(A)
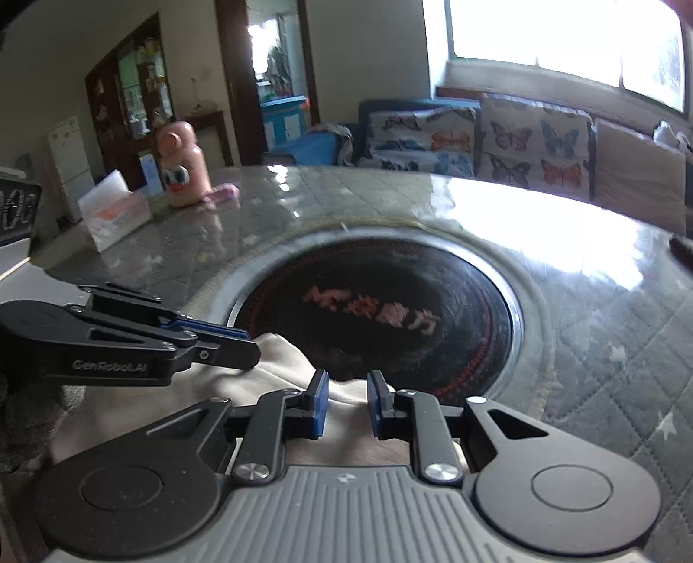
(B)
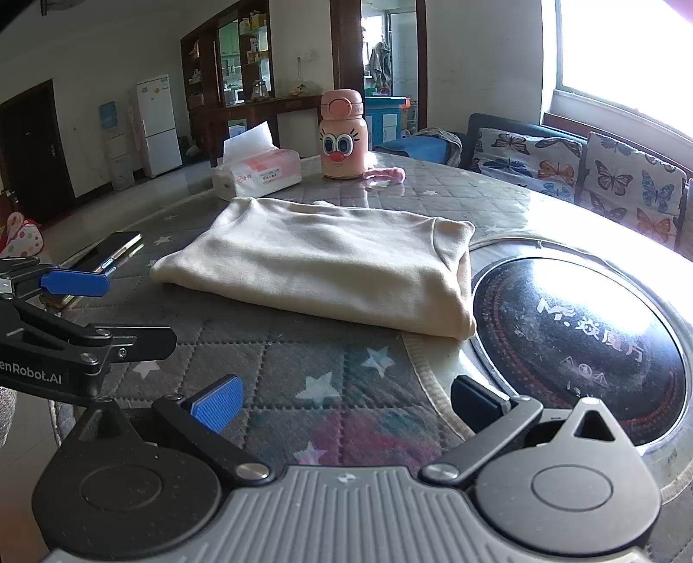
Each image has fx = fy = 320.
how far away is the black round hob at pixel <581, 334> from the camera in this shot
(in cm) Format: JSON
{"value_cm": 21.0}
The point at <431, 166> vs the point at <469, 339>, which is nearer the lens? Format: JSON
{"value": "point at <469, 339>"}
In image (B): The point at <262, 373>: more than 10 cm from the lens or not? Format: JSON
{"value": true}
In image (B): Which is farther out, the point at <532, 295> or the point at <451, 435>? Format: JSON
{"value": "point at <532, 295>"}
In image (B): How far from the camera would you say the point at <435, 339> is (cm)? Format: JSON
{"value_cm": 21.6}
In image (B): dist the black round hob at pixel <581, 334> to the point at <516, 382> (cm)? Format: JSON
{"value_cm": 8.9}
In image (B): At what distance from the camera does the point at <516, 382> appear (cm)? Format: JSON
{"value_cm": 18.3}
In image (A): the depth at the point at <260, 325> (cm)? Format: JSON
{"value_cm": 25.3}
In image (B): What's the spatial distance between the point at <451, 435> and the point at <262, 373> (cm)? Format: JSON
{"value_cm": 12.1}
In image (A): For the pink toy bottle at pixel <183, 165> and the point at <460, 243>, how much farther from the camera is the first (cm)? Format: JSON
{"value_cm": 14.7}
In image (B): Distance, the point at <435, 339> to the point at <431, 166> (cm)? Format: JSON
{"value_cm": 48.5}
